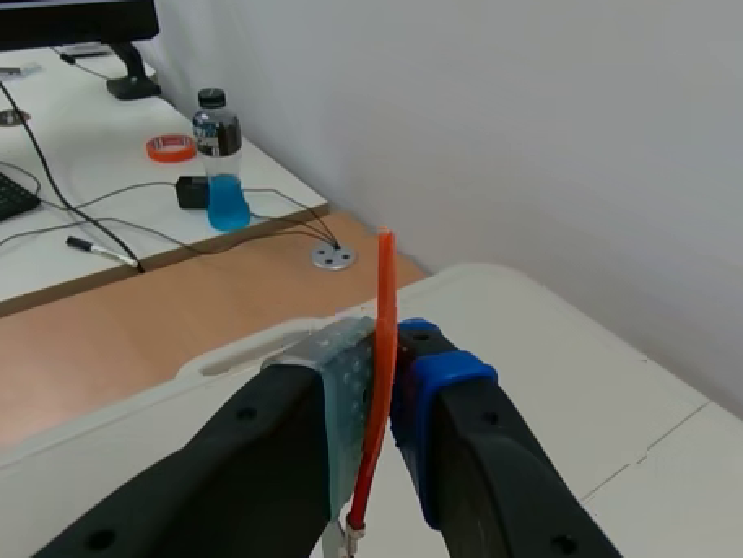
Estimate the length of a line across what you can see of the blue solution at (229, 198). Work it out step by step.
Real size ≈ 8.9 cm
Endpoints: (229, 174), (229, 230)
Size in the image = 230 - 174 = 56 px
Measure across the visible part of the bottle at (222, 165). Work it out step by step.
Real size ≈ 22.4 cm
Endpoints: (210, 88), (233, 229)
Size in the image = sqrt((233 - 210)^2 + (229 - 88)^2) = 143 px
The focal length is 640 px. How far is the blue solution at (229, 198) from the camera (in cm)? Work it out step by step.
Distance = focal length * real size / size in the image = 640 * 8.9 / 56 = 101.7 cm
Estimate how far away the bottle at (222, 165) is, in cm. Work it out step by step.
Distance = focal length * real size / size in the image = 640 * 22.4 / 143 = 100.3 cm
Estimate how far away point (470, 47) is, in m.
0.78
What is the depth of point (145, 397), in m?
0.48
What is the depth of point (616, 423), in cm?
50.9
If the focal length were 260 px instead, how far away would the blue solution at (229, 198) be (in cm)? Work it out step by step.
Distance = focal length * real size / size in the image = 260 * 8.9 / 56 = 41.3 cm
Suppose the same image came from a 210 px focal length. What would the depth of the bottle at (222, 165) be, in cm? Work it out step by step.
Distance = focal length * real size / size in the image = 210 * 22.4 / 143 = 32.9 cm
